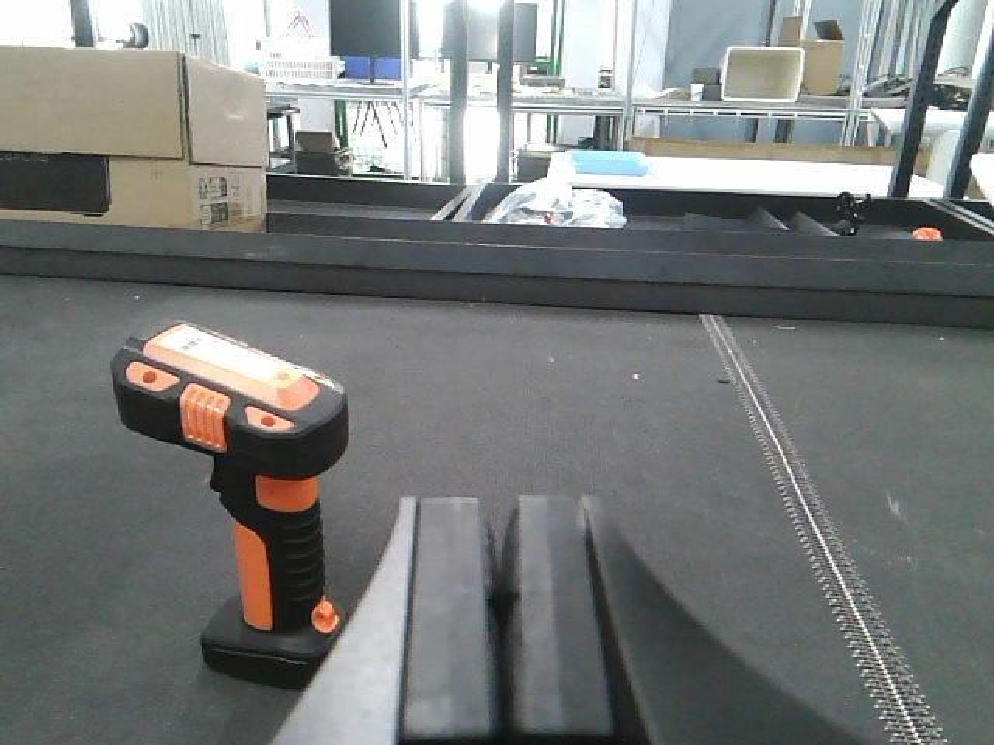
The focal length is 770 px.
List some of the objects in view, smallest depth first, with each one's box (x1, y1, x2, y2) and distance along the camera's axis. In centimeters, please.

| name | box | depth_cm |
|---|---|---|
| orange black handheld scanner | [112, 321, 348, 688] | 34.3 |
| cardboard box | [0, 47, 267, 230] | 97.1 |
| clear plastic bag | [486, 178, 627, 228] | 160.6 |
| blue plastic container | [570, 149, 649, 175] | 220.2 |

